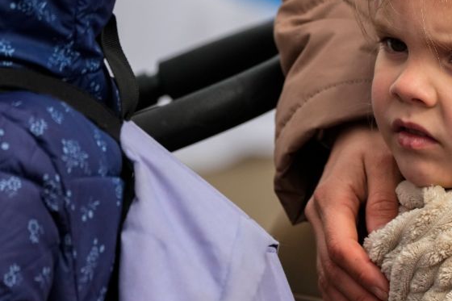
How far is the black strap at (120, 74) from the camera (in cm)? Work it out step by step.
Edges: (108, 21), (133, 114)
Physical size ≈ 5.4 cm
Size in the image = √((133 - 108)² + (114 - 21)²) = 96 px
Focal length ≈ 4070 px
Distance = focal length × physical size / size in the image = 4070 × 5.4 / 96 = 228.9 cm
